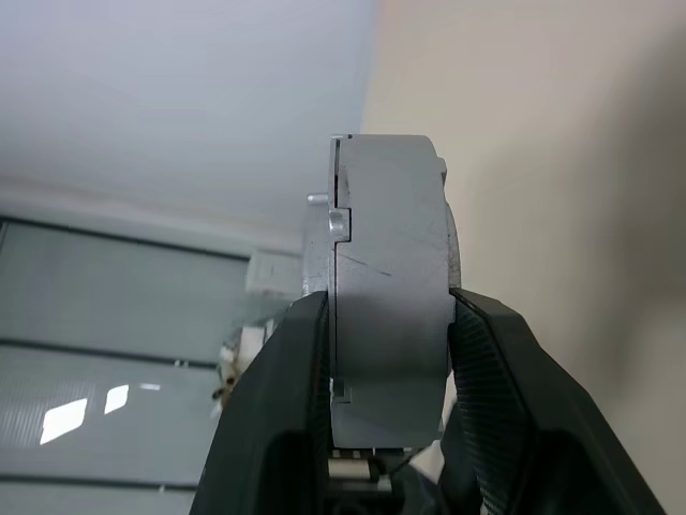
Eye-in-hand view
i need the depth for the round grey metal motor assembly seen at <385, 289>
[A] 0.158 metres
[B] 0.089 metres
B
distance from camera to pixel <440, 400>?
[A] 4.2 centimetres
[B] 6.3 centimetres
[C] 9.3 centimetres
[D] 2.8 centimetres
C
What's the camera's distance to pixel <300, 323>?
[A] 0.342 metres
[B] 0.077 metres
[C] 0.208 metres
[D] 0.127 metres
B
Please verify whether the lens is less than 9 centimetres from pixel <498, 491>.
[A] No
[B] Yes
B
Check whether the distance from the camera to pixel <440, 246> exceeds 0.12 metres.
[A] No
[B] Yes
A
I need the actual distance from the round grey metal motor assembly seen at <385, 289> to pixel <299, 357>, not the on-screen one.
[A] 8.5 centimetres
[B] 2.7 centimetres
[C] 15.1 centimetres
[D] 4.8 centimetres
B
